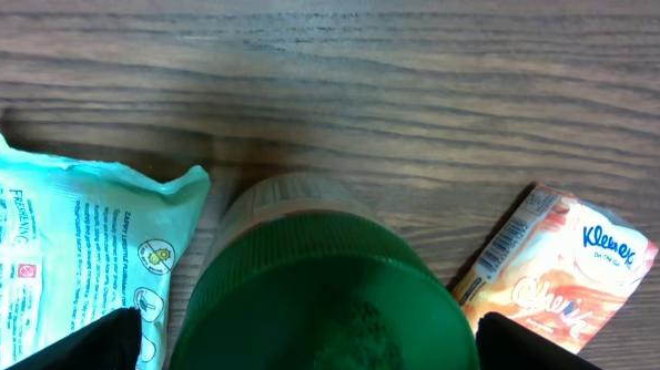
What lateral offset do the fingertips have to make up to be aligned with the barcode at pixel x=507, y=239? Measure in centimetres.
Right: 8.3cm.
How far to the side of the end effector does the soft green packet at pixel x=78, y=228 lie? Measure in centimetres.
Left: 7.6cm.
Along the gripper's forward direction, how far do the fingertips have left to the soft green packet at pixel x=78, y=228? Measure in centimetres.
2.9cm.
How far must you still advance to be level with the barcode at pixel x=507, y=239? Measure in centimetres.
5.9cm.
